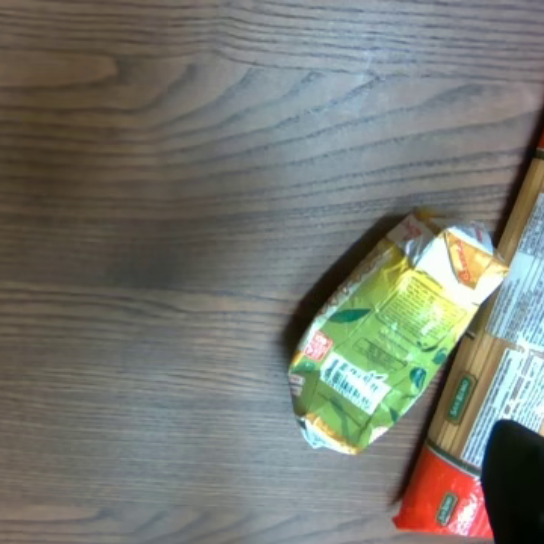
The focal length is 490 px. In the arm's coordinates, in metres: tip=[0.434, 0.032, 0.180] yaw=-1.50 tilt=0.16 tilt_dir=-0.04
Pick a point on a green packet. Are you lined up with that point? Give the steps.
Green packet: pixel (389, 325)
Where the gripper would land: (211, 234)
Gap right in the image: about 0.090 m
Gap up in the image: about -0.035 m
Image right, in the arm's axes = (cos(yaw), sin(yaw)) = (cos(-1.50), sin(-1.50)) = (0.071, -0.997)
Image up, in the arm's axes = (-sin(yaw), cos(yaw)) = (0.997, 0.071)
Move = gap right * image right + gap up * image up = 0.090 * (0.071, -0.997) + (-0.035) * (0.997, 0.071) = (-0.029, -0.092) m
Goal = tip + move = (0.434, 0.032) + (-0.029, -0.092) = (0.405, -0.060) m
Distance to move = sqrt((-0.029)^2 + (-0.092)^2) = 0.096 m
Lined up (within 0.02 m)? 0.096 >= 0.02, so no
